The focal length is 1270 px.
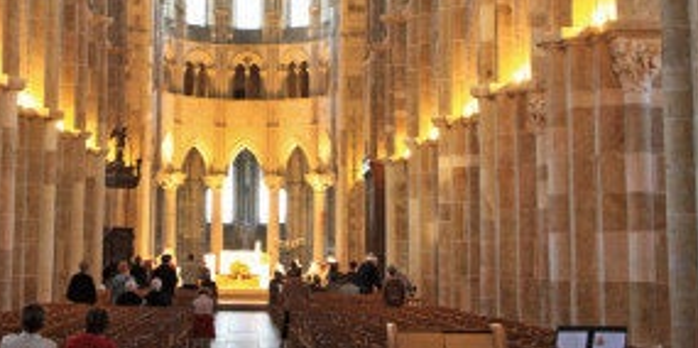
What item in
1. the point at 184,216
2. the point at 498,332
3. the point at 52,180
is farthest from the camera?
the point at 184,216

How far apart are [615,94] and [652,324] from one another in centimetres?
313

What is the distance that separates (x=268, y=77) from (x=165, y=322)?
45581mm

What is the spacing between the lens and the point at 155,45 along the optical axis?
56.0 metres

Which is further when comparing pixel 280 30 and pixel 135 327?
pixel 280 30

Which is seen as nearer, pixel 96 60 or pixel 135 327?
pixel 135 327

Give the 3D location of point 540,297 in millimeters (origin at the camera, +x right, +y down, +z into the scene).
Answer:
(3151, 2043, 21509)

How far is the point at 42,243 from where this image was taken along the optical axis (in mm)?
28109

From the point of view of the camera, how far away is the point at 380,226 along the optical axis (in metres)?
42.4

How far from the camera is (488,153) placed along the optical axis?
2432cm

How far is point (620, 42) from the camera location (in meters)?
17.3

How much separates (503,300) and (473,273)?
407 centimetres

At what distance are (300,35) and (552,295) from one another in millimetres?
45095

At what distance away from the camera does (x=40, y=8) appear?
1095 inches

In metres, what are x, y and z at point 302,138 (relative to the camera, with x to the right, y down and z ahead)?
(-2.28, -1.73, 62.00)

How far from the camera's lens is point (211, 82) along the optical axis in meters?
62.9

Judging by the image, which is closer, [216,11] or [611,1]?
[611,1]

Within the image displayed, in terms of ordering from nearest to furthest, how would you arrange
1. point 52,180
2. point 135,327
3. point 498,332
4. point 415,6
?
point 498,332 < point 135,327 < point 52,180 < point 415,6

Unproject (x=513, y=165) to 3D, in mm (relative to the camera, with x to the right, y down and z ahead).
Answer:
(2936, -161, 23196)

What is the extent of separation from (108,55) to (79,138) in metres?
11.5

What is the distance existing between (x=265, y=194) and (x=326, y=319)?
152 ft

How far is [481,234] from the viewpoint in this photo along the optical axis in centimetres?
2553

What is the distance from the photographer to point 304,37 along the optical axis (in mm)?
62697
